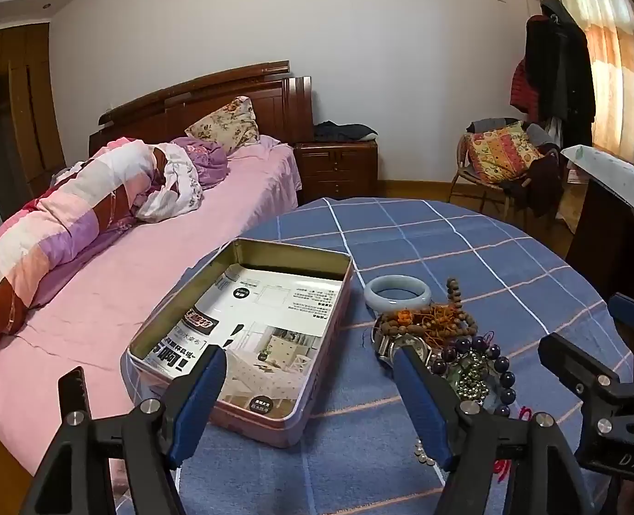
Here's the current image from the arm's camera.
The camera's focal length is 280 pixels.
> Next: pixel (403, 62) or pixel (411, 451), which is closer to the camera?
pixel (411, 451)
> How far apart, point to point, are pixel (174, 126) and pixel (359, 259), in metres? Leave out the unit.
2.02
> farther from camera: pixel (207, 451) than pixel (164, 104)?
Nope
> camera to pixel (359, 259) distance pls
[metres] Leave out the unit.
0.37
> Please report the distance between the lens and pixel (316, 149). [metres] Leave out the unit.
1.70
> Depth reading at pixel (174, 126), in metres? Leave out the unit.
1.74
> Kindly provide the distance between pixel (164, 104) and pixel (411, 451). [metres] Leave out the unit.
2.41
